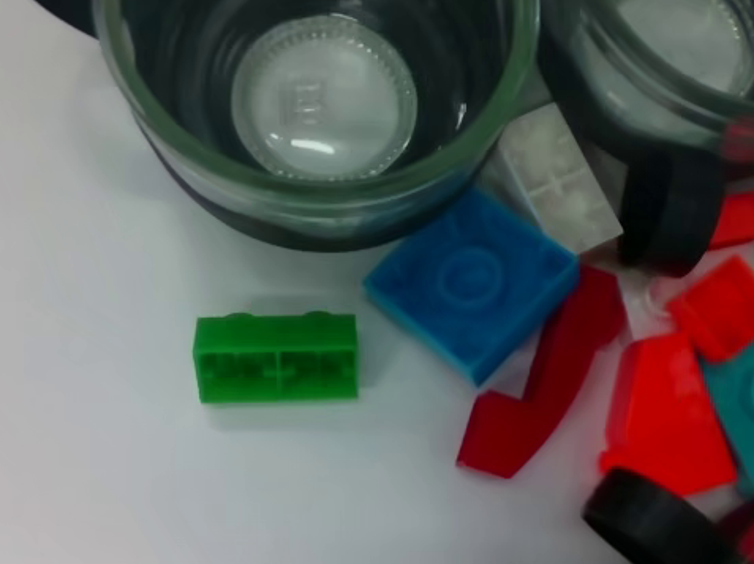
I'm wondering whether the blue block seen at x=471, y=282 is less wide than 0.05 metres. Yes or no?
Yes.
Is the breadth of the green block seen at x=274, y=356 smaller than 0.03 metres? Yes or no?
Yes.
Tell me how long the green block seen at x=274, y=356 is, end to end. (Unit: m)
0.031 metres.
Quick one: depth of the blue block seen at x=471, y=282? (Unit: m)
0.197 metres.
